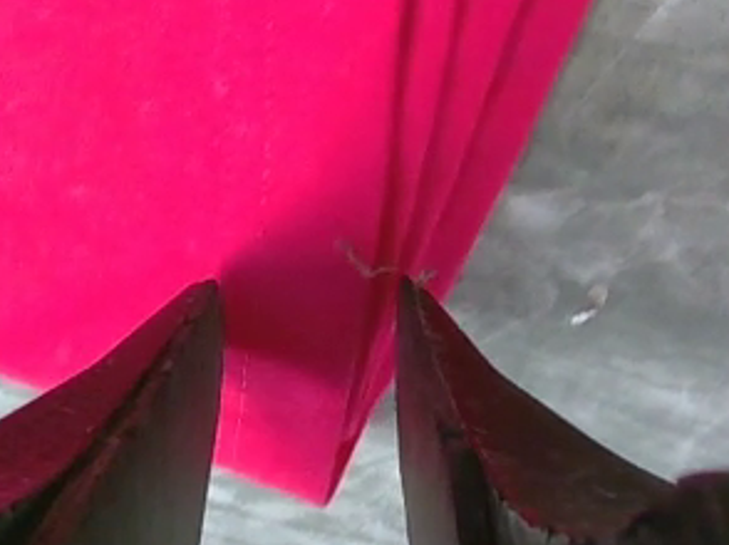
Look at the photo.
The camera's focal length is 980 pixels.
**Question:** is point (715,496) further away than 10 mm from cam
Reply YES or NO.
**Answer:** YES

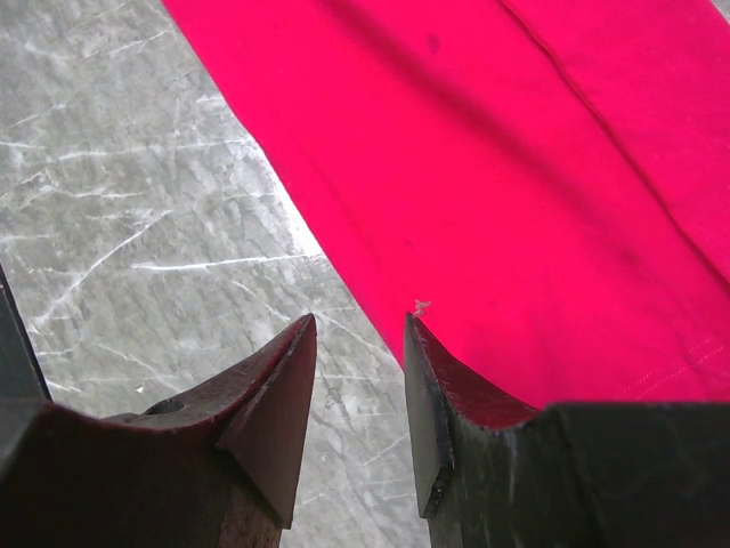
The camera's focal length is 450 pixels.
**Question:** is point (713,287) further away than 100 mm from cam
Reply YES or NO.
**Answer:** YES

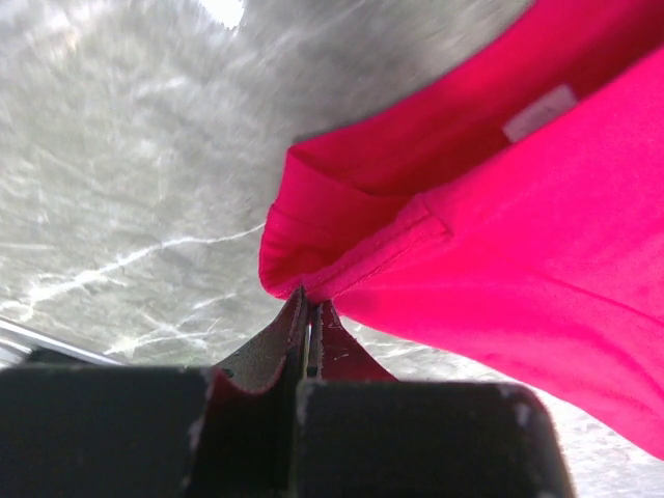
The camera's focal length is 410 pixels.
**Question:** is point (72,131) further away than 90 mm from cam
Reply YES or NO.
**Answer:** YES

